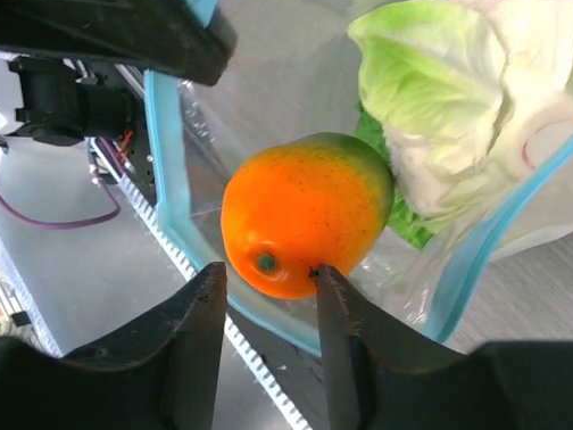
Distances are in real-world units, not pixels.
point (217,419) distance from point (193,429): 47 cm
point (217,419) depth estimate: 52 cm
deeper of point (107,259) and point (193,429): point (107,259)
